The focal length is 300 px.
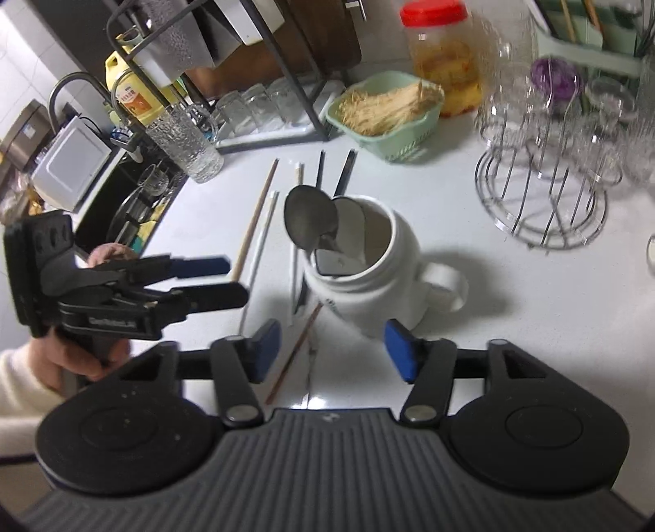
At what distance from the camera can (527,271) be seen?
0.25 metres

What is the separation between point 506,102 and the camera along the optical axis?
0.24 metres

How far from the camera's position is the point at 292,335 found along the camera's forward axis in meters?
0.31

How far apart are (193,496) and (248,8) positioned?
416mm

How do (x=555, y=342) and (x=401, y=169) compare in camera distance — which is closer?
(x=555, y=342)

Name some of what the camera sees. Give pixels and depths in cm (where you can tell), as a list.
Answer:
- wire glass rack (540, 184)
- steel spoon (307, 223): 18.5 cm

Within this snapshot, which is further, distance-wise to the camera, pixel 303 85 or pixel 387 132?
pixel 303 85

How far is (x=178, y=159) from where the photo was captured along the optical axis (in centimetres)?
49.6

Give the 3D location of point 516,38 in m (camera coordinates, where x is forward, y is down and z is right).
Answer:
(0.265, -0.277, 0.239)

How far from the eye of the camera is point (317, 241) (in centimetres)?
19.0

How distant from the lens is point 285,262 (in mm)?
365

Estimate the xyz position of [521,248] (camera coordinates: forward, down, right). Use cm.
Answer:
(26.3, -0.4, 19.0)

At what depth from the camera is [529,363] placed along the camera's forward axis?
69mm

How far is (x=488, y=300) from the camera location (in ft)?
0.83

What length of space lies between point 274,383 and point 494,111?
36.6 centimetres

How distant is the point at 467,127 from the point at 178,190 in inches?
21.86

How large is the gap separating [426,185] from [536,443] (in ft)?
1.10

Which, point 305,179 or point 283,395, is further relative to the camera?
point 305,179
